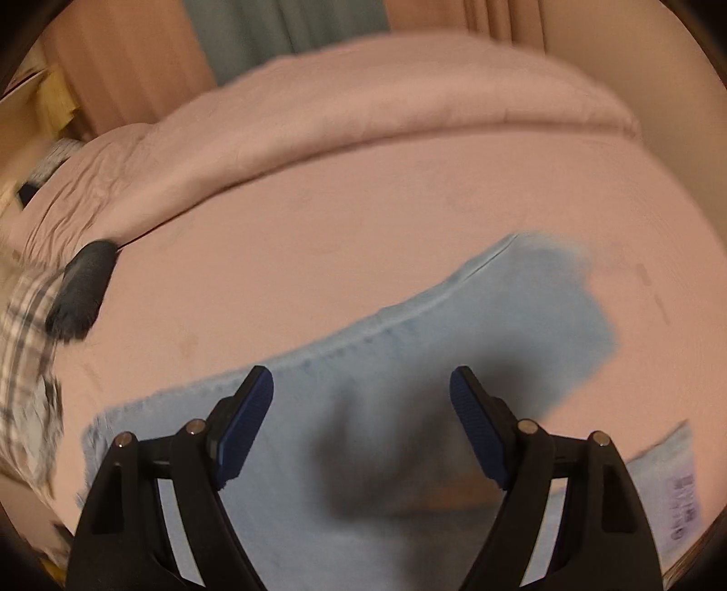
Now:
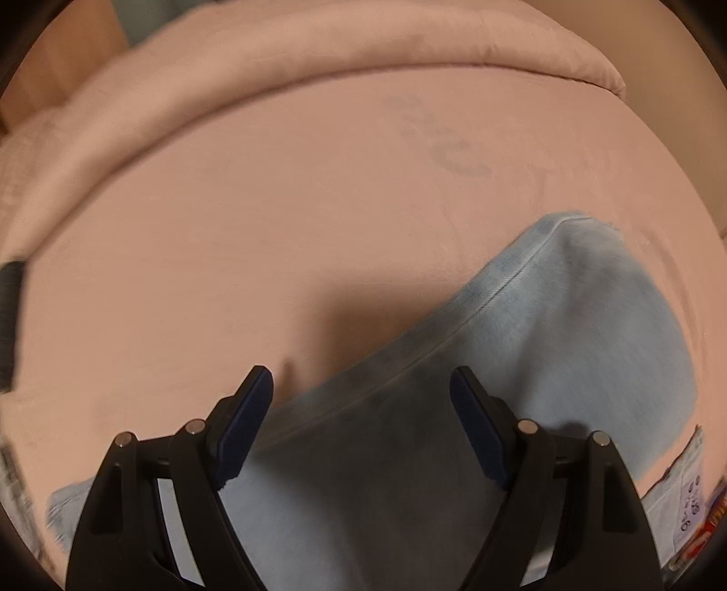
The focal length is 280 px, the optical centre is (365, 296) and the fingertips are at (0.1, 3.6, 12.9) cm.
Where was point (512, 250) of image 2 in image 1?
[483, 255]
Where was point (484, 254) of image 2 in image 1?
[463, 258]
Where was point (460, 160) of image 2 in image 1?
[466, 203]
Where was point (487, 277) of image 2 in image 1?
[461, 270]
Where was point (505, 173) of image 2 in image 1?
[495, 210]
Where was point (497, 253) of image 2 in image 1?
[472, 257]
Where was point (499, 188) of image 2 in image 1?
[487, 219]
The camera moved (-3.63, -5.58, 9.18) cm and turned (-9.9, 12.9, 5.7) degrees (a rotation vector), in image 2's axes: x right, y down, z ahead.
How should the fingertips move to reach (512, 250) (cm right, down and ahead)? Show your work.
Match in image 1: (483, 255)
Lens distortion: large, but it has little effect on this depth
Without the rotation = (483, 255) rotated by (9.9, -12.9, -5.7) degrees = (411, 200)
Disparity in x = 411 - 512 = -101 px
Pixels from centre = 411 - 365 = 46 px
Depth = (focal length × move right - pixels from centre × move ahead) / disparity = (280 × (-3.63) - 46 × 9.18) / (-101) = (-1016.4 - 422.28) / (-101) = -1438.68 / (-101) = 14.2 cm
Right of the camera ≈ 8.3 cm
Down from the camera ≈ -2.6 cm
From the fingertips = (right, down, depth) - fingertips = (8.3, -2.6, 14.2) - (0.1, 3.6, 12.9) = (8.2, -6.2, 1.3) cm
Between the fingers? no
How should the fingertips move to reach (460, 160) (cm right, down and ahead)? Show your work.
Match in image 1: (466, 203)
Lens distortion: large, but it has little effect on this depth
Without the rotation = (466, 203) rotated by (9.9, -12.9, -5.7) degrees = (392, 145)
Disparity in x = 392 - 460 = -68 px
Pixels from centre = 392 - 365 = 27 px
Depth = (focal length × move right - pixels from centre × move ahead) / disparity = (280 × (-3.63) - 27 × 9.18) / (-68) = (-1016.4 - 247.86) / (-68) = -1264.26 / (-68) = 18.6 cm
Right of the camera ≈ 7.2 cm
Down from the camera ≈ -10.3 cm
From the fingertips = (right, down, depth) - fingertips = (7.2, -10.3, 18.6) - (0.1, 3.6, 12.9) = (7.1, -13.9, 5.7) cm
Between the fingers? no
